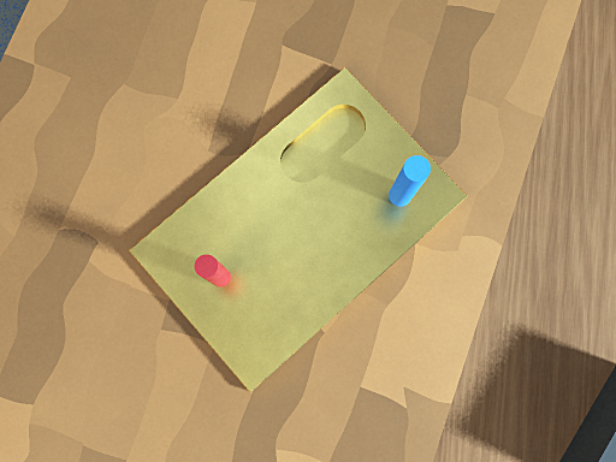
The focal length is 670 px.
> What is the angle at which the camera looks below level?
81°
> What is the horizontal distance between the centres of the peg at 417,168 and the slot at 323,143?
5 cm
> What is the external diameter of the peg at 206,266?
1 cm
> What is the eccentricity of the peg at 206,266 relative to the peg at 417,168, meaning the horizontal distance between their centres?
11 cm
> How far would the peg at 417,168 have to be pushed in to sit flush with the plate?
6 cm
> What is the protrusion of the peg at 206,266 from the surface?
6 cm
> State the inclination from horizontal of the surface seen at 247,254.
0°
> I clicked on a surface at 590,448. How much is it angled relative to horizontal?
90°
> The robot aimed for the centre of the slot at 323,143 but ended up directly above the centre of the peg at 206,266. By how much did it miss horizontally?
10 cm
